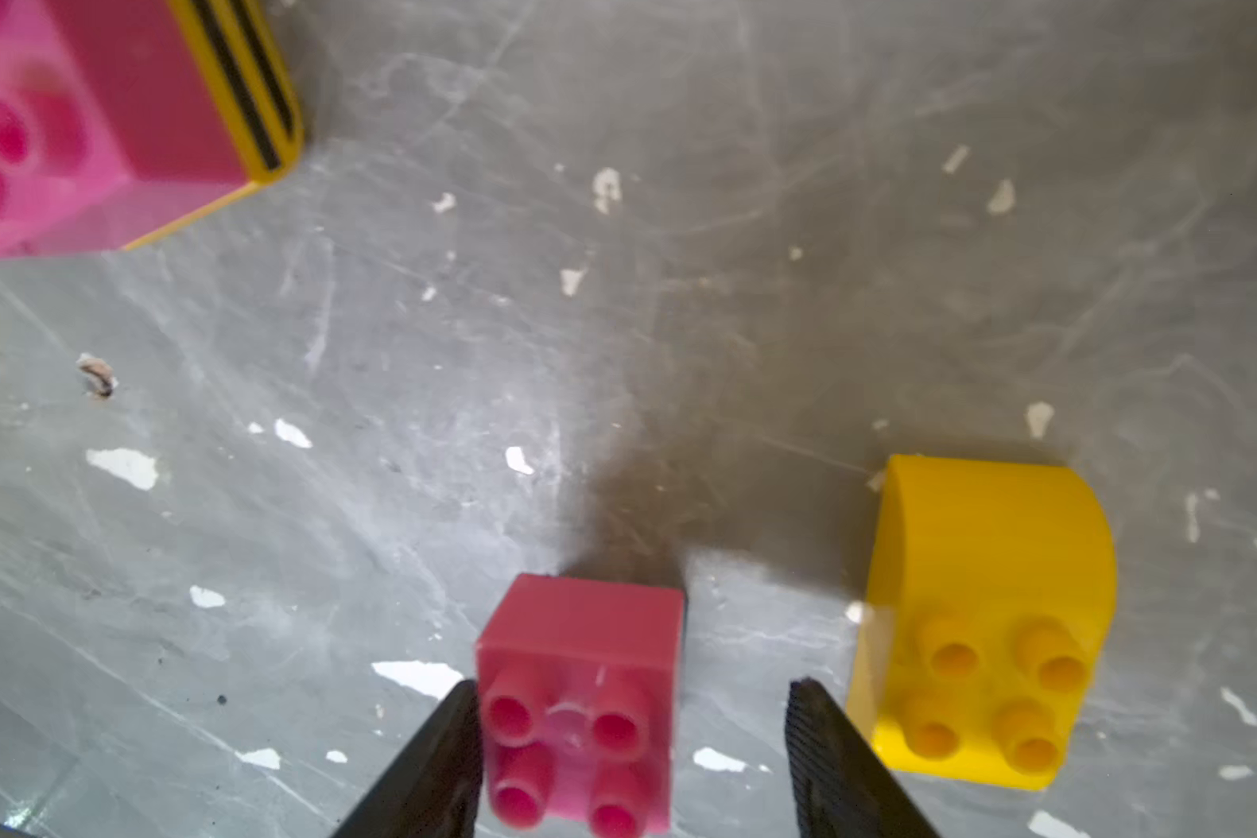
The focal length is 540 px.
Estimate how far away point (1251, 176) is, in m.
0.084
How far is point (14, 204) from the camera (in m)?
0.073
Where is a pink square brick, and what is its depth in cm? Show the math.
Location: (580, 642)
Edge pixels: (481, 704), (673, 717)
Apparent size = √((673 - 481)² + (717 - 704)²) = 192 px
Physical size ≈ 3.2 cm
Depth = focal length · physical size / apparent size = 540 · 3.2 / 192 = 9.0 cm
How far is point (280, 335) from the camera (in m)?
0.118
